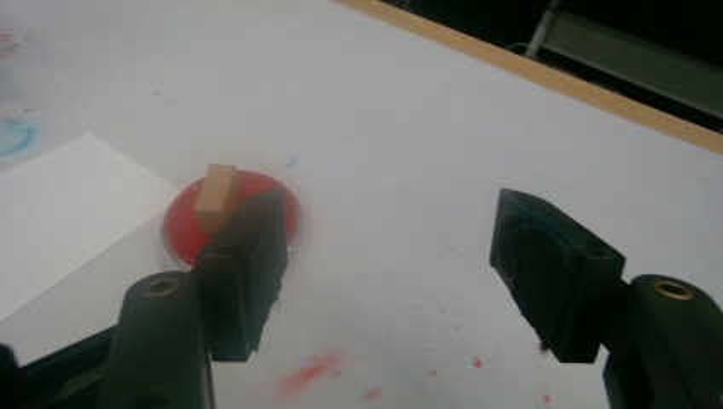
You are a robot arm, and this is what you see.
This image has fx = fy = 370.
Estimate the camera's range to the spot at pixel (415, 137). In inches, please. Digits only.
12.4
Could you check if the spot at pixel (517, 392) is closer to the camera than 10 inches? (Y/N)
Y
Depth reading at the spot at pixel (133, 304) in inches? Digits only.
2.4
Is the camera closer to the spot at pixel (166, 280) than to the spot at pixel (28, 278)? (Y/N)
Y
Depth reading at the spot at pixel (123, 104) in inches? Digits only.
11.8
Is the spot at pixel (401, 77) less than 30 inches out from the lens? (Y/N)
Y
